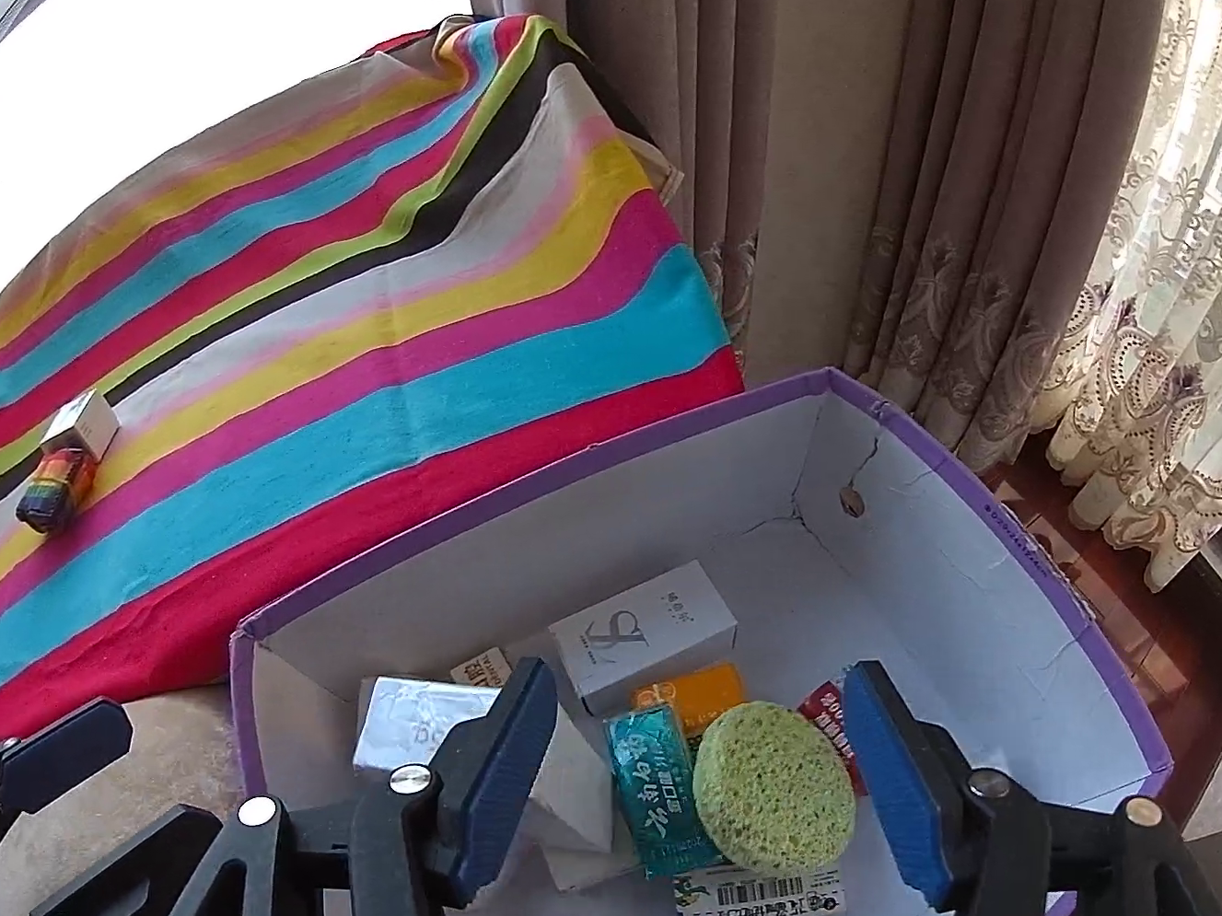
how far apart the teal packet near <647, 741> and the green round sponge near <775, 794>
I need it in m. 0.055 m
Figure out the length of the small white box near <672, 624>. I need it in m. 0.081 m
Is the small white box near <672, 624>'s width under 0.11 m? Yep
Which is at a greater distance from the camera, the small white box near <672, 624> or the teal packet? The small white box
